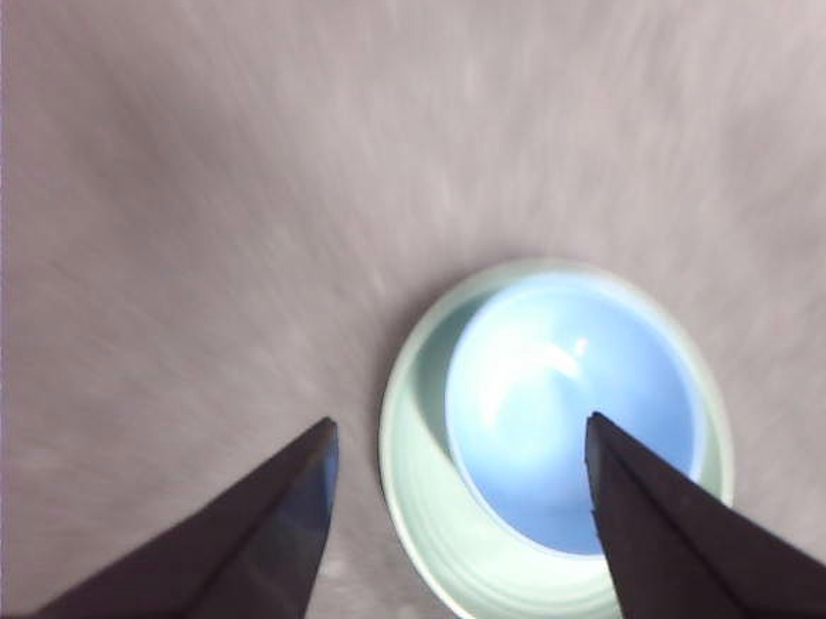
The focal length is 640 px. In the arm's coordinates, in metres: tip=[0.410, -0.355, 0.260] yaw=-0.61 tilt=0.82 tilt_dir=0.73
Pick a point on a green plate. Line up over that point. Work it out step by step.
Green plate: pixel (479, 568)
Where the gripper would land: (359, 522)
Error right in the picture ≈ 0.062 m
Error up in the picture ≈ -0.020 m
Picture right, in the arm's axes = (cos(yaw), sin(yaw)) = (cos(-0.61), sin(-0.61)) = (0.820, -0.573)
Picture up, in the arm's axes = (-sin(yaw), cos(yaw)) = (0.573, 0.820)
Move = error right · picture right + error up · picture up = 0.062 · (0.820, -0.573) + (-0.020) · (0.573, 0.820) = (0.039, -0.052) m
New position = tip + move = (0.410, -0.355) + (0.039, -0.052) = (0.449, -0.407) m
Length of the move = √(0.039² + (-0.052)²) = 0.065 m
Lined up to begin with (within 0.02 m)? 0.065 ≥ 0.02, so no
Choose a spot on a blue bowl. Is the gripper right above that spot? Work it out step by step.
Blue bowl: pixel (564, 346)
Where the gripper would land: (359, 522)
Error right in the picture ≈ 0.112 m
Error up in the picture ≈ 0.099 m
Picture right, in the arm's axes = (cos(yaw), sin(yaw)) = (cos(-0.61), sin(-0.61)) = (0.820, -0.573)
Picture up, in the arm's axes = (-sin(yaw), cos(yaw)) = (0.573, 0.820)
Move = error right · picture right + error up · picture up = 0.112 · (0.820, -0.573) + 0.099 · (0.573, 0.820) = (0.149, 0.017) m
New position = tip + move = (0.410, -0.355) + (0.149, 0.017) = (0.559, -0.338) m
Length of the move = √(0.149² + 0.017²) = 0.150 m
Lined up (within 0.02 m)? 0.150 ≥ 0.02, so no
